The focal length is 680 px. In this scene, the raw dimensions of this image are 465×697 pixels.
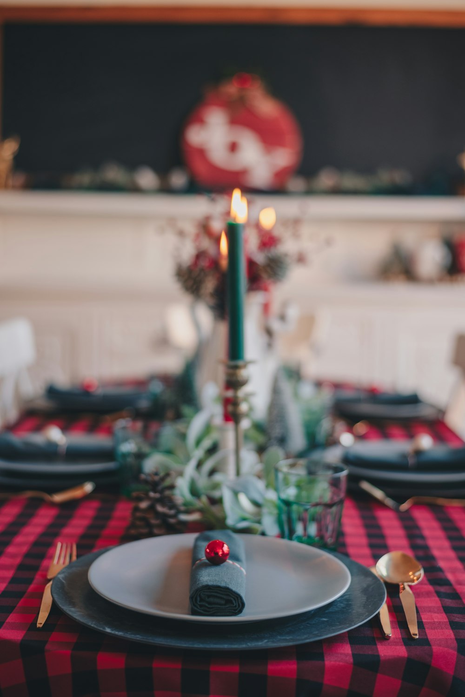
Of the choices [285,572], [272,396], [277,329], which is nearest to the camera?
[285,572]

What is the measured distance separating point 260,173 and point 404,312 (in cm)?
113

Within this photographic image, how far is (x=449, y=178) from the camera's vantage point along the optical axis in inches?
156

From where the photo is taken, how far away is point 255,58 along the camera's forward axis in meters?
3.92

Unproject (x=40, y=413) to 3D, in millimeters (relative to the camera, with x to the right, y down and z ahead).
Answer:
(-471, 159, 1674)

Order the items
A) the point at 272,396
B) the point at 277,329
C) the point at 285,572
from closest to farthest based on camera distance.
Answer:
the point at 285,572 < the point at 272,396 < the point at 277,329

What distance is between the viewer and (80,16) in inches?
152

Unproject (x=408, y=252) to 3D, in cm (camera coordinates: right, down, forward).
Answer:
(99, -54, 386)

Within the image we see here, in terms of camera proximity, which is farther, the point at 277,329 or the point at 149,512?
the point at 277,329

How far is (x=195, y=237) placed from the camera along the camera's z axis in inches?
55.5

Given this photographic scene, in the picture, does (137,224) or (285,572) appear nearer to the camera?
(285,572)

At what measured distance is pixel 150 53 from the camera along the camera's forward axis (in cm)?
391

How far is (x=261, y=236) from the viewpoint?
1.38m

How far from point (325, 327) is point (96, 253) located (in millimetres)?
1606

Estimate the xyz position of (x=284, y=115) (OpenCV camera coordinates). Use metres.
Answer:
(0.30, -1.33, 3.88)

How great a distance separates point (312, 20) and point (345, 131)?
64 centimetres

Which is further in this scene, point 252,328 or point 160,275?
point 160,275

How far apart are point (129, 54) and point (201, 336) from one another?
3.00 meters

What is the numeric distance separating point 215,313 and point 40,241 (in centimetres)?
286

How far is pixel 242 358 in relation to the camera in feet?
2.75

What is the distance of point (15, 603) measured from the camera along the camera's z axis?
68 centimetres

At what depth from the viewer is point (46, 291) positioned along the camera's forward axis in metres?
3.72

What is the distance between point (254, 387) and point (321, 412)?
0.15 m
